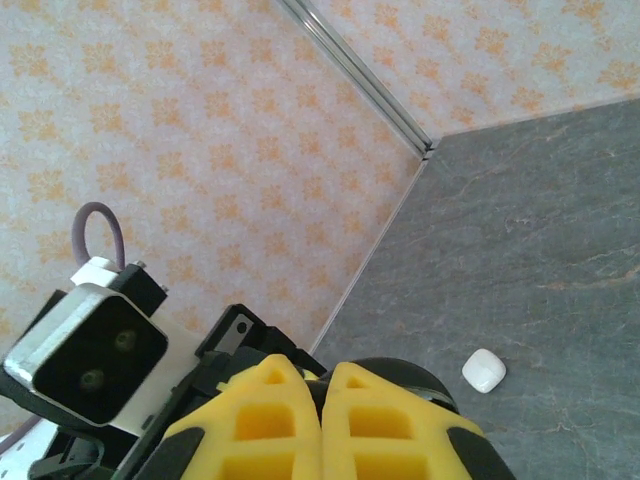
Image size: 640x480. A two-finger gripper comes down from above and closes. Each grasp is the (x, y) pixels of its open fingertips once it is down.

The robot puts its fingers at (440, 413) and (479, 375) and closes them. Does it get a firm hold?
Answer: No

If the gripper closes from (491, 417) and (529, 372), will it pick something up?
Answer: No

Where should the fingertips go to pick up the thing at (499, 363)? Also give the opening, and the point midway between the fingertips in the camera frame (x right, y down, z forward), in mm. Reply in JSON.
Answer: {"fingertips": [[469, 393], [505, 352]], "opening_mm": 66, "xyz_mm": [196, 164, 467]}

